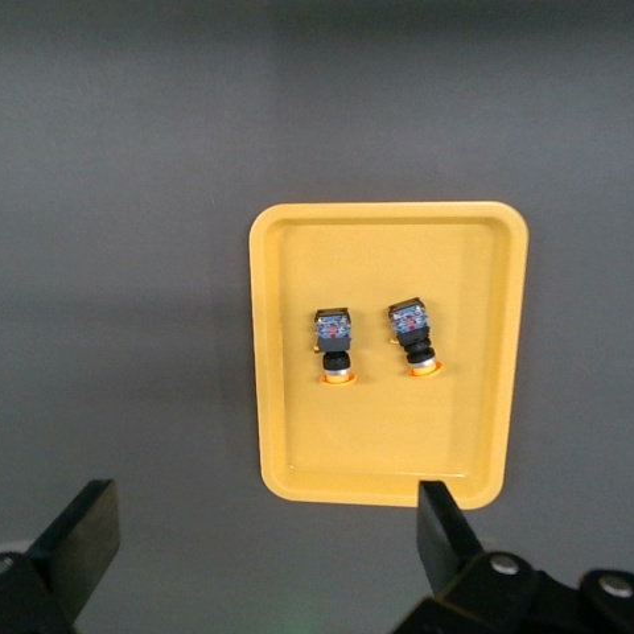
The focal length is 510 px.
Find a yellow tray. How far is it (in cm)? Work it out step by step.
Pixel: (394, 252)
Endpoints: (254, 355), (517, 355)
Span in pixels = 517 - 254 = 263 px
True span ~ 27.1 cm
Depth = focal length * true span / span in pixels = 510 * 27.1 / 263 = 52.6 cm
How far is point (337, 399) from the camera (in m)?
0.58
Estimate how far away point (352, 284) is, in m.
0.54
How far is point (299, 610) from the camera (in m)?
0.67
